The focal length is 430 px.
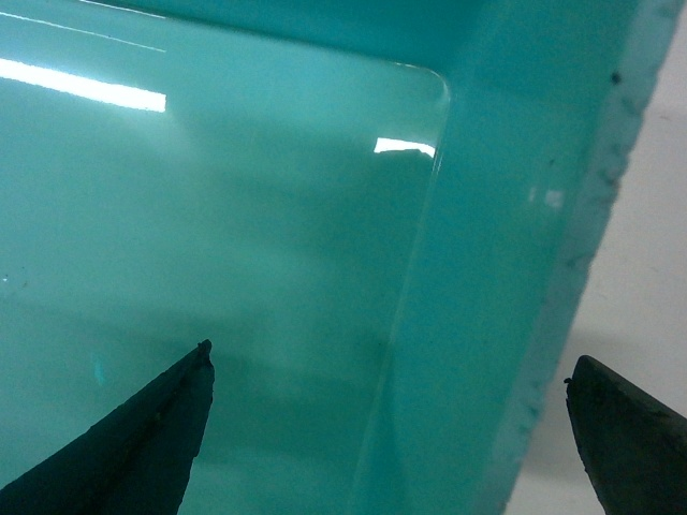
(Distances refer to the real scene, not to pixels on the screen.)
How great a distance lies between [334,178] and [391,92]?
32 millimetres

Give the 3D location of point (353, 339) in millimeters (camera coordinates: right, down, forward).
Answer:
(1, 25, 145)

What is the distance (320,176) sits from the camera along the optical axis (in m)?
0.138

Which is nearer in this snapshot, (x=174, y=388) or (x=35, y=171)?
(x=174, y=388)

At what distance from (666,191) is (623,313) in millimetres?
40

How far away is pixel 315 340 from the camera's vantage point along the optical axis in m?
0.146

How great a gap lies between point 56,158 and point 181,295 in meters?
0.064

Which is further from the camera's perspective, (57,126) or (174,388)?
(57,126)

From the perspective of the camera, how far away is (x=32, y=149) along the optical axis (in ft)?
0.483

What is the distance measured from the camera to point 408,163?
136 mm

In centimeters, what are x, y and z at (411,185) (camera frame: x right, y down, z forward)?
(1.9, -2.6, 13.8)

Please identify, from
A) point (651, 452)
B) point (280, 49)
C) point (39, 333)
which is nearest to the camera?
point (651, 452)

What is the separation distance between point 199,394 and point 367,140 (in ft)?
0.289

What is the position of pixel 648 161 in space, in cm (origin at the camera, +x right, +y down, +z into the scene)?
(9.1, -3.2, 13.0)

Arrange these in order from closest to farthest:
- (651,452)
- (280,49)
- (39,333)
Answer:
1. (651,452)
2. (280,49)
3. (39,333)

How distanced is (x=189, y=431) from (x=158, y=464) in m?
0.013

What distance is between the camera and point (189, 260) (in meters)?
0.147

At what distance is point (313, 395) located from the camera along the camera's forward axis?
15.0 cm

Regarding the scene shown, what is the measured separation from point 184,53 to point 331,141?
0.055 meters

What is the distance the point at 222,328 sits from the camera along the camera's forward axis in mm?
149

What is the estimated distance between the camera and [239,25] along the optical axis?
0.133 metres

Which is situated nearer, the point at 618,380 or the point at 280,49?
the point at 618,380

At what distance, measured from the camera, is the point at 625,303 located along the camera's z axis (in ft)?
0.447
